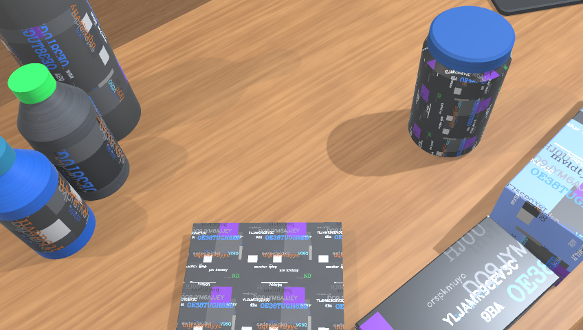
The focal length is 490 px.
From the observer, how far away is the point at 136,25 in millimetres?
1804

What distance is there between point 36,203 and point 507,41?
1.213ft

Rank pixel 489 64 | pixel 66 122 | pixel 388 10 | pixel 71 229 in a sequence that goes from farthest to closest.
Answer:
pixel 388 10 > pixel 71 229 > pixel 66 122 > pixel 489 64

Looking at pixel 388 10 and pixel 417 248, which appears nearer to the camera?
pixel 417 248

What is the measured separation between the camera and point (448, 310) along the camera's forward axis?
303mm

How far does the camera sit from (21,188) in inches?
14.12

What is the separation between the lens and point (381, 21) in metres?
0.568

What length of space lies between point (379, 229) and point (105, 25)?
5.536 ft

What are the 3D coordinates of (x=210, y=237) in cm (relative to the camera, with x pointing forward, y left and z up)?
(41.0, 6.7, -6.0)

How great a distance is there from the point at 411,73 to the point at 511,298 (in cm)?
28.0

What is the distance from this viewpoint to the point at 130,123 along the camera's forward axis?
499 mm

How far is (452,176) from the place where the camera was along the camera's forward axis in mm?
445

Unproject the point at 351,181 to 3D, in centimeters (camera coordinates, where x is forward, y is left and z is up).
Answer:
(45.0, -5.5, -1.5)

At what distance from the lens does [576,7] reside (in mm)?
555

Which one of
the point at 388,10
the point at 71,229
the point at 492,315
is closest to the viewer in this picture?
the point at 492,315

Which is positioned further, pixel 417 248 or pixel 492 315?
pixel 417 248

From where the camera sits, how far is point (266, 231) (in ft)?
1.342

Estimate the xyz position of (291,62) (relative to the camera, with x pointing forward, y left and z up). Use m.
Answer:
(0.543, 0.000, 0.113)

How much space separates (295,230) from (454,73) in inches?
6.90

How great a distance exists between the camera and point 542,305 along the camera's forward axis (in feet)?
1.229

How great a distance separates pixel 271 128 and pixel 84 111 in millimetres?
176

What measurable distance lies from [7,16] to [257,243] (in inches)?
10.02

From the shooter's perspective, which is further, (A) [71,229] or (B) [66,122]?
(A) [71,229]
